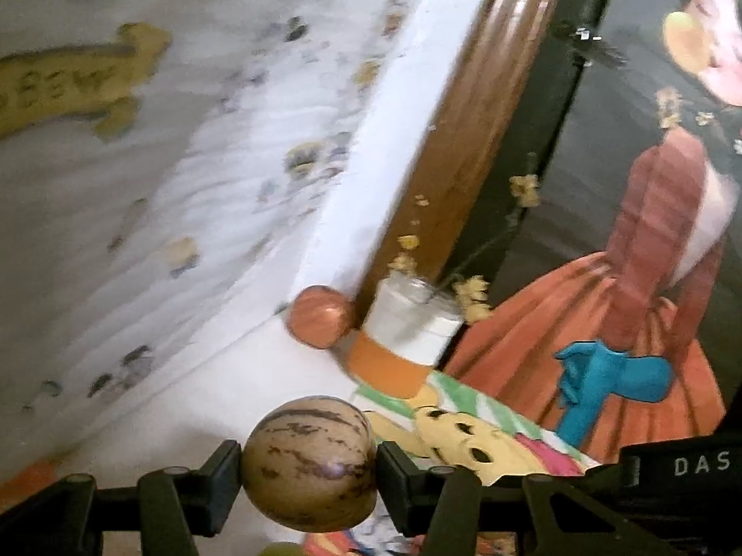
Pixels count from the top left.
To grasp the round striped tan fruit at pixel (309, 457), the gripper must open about 4.2 centimetres.
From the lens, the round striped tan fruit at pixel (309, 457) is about 13.0 centimetres away.
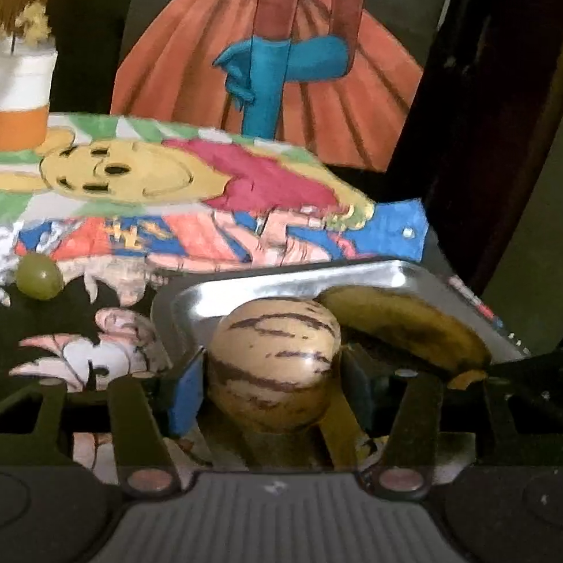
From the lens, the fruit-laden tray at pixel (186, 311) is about 21.7 centimetres away.
